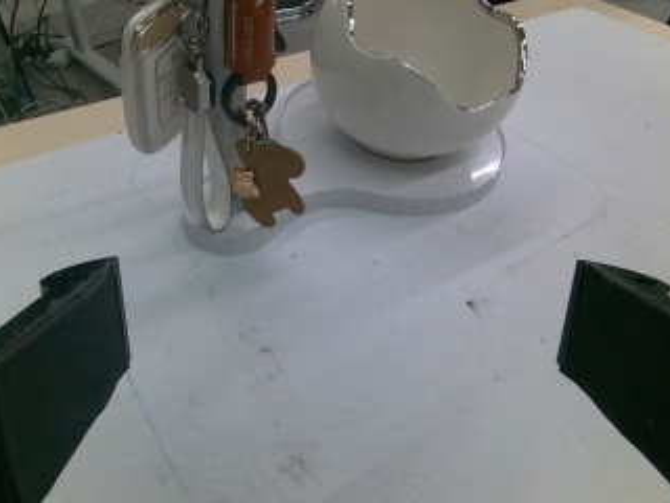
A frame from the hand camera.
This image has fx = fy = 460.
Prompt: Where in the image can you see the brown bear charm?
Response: column 269, row 183

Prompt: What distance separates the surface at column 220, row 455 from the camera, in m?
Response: I'd estimate 0.184 m.

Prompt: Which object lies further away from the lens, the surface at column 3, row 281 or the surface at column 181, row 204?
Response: The surface at column 181, row 204 lies farther out.

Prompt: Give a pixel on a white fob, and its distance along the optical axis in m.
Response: column 158, row 66, 0.178 m

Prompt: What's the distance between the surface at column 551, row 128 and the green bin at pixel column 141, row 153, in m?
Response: I can't spot any green bin.

